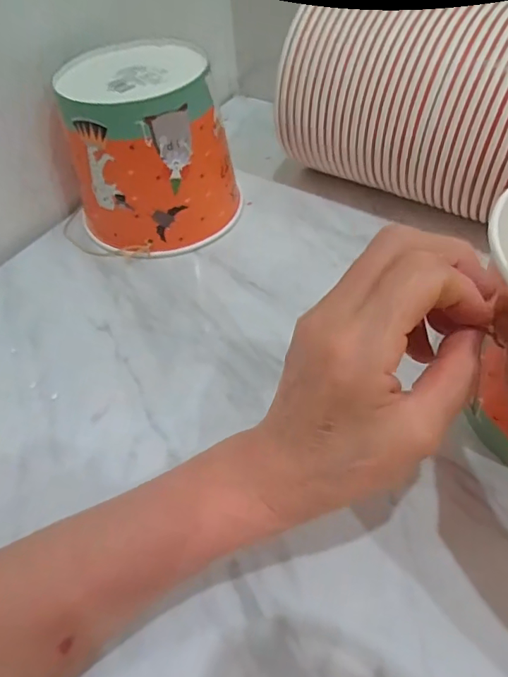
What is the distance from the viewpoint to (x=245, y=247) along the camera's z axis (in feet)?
1.526

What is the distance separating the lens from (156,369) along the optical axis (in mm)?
380

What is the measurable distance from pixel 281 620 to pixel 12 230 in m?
0.418

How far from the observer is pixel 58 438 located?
0.349 metres

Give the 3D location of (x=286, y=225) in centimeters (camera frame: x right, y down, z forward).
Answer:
(3.1, -10.8, 47.7)

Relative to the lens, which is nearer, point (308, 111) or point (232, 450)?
point (232, 450)

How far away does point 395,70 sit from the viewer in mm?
455

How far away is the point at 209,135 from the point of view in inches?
16.73

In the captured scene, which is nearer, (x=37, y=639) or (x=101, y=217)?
(x=37, y=639)

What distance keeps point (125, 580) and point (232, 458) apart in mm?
72

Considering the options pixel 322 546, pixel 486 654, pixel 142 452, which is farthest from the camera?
pixel 142 452

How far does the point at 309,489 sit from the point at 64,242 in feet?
1.228

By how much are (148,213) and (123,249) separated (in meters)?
0.048

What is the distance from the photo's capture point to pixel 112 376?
0.381m

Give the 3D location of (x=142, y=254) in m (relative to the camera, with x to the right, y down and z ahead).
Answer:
(-0.102, -0.076, 0.456)

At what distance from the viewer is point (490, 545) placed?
29.4 cm

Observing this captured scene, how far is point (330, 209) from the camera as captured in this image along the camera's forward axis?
0.488 m

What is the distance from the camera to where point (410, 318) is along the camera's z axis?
0.620 feet

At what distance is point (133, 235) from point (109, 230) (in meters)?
0.027

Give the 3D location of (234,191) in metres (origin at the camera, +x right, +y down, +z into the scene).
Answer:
(-0.019, -0.143, 0.486)

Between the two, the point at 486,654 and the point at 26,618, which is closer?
the point at 26,618

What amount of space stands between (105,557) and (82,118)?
0.323 m

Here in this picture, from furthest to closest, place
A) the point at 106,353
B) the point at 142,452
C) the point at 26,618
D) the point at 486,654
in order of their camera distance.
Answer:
the point at 106,353, the point at 142,452, the point at 486,654, the point at 26,618
